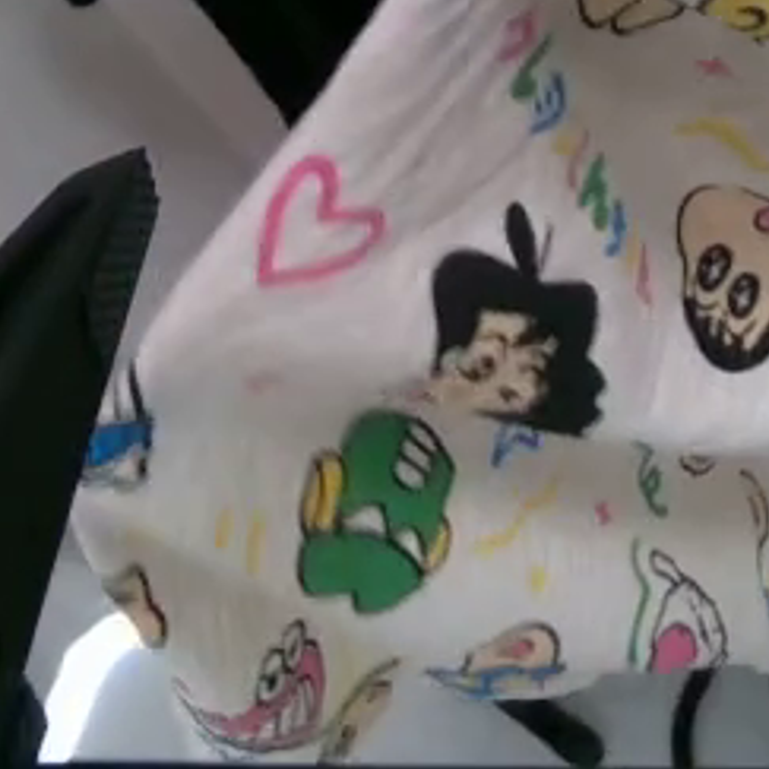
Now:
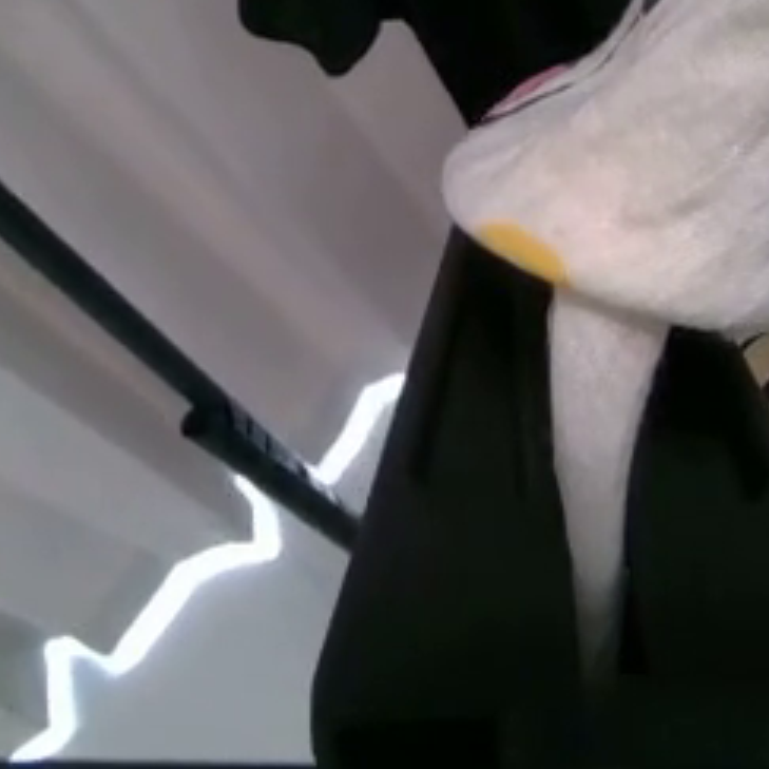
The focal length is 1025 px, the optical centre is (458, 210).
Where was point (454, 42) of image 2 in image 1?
out of view
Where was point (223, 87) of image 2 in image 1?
out of view
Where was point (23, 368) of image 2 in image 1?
out of view
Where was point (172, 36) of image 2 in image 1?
out of view
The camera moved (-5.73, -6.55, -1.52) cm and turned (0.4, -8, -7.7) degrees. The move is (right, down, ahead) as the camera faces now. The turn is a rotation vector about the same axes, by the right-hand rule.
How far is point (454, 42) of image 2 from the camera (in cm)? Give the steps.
Same point in image 1: out of view, so can't triangulate
Estimated depth ≈ 79.4 cm
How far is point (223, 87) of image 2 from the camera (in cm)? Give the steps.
Same point in image 1: out of view, so can't triangulate
Estimated depth ≈ 104.6 cm
